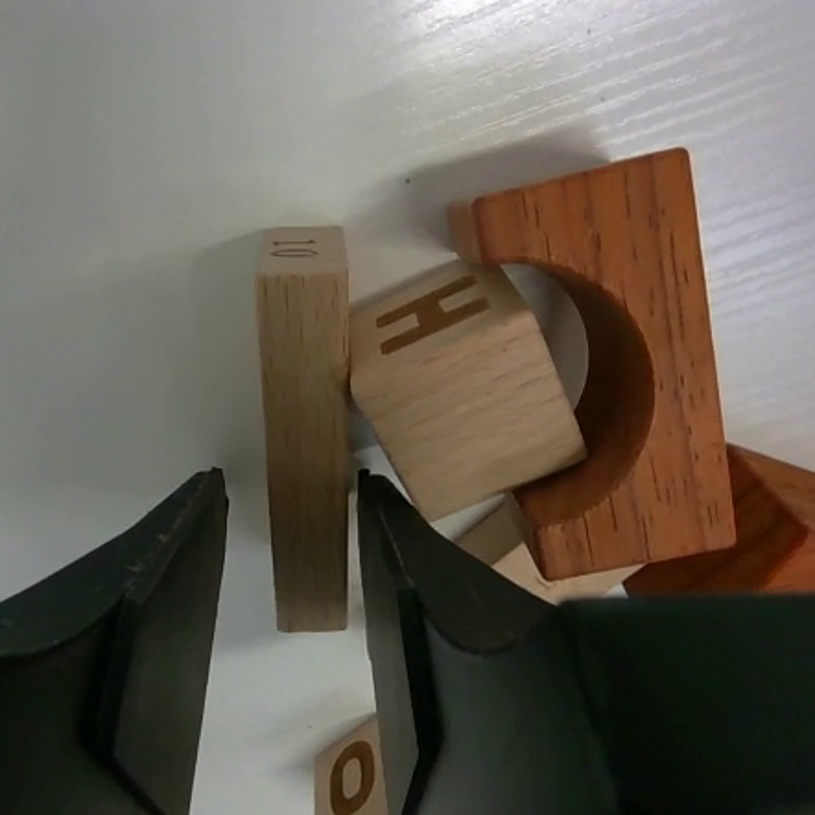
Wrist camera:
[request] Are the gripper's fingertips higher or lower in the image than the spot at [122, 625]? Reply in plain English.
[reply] In the image, the gripper's fingertips appear higher than the spot at [122, 625].
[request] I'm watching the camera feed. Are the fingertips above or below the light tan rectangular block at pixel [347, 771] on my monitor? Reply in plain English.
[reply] In the image, the fingertips are above the light tan rectangular block at pixel [347, 771].
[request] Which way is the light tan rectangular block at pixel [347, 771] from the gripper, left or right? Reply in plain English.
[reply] For alignment with the light tan rectangular block at pixel [347, 771], the direction of travel is right.
